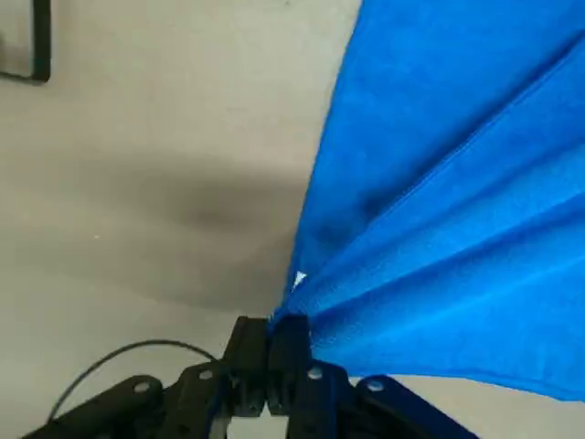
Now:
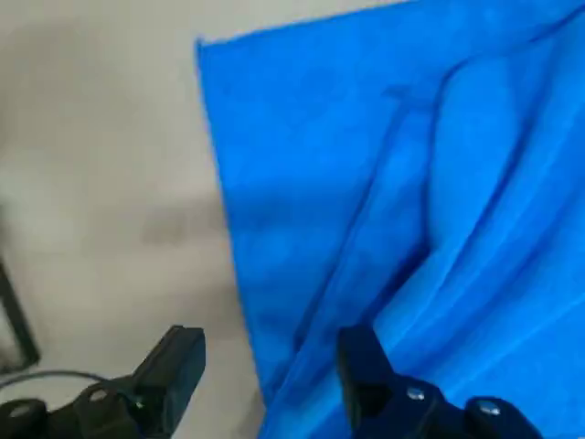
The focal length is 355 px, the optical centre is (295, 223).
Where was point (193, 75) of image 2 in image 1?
out of view
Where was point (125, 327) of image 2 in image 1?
[171, 86]
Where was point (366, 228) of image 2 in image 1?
[497, 82]
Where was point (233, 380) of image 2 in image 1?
[267, 203]
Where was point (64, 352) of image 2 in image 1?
[82, 86]
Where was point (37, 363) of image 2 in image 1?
[41, 85]
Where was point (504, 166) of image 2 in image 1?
out of view
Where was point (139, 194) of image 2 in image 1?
out of view
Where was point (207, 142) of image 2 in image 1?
out of view
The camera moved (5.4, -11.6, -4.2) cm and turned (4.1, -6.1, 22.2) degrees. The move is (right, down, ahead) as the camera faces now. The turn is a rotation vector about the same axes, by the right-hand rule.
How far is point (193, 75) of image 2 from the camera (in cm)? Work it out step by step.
In image 1: out of view, so can't triangulate
Depth by eye ≈ 22.9 cm
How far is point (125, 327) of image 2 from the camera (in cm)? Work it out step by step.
In image 1: (171, 86)
Lens distortion: small
With the camera's turn undone = (171, 86) rotated by (-4.1, 6.1, -22.2) degrees = (178, 165)
Shift in y = 165 − 327 = -162 px
Pixels from centre = 165 − 223 = -58 px
Depth = (focal length × move down − pixels from centre × move ahead) ÷ shift = (355 × (-11.6) − (-58) × (-4.2)) ÷ (-162) = (-4118 − 243.6) ÷ (-162) = -4361.6 ÷ (-162) = 26.9 cm
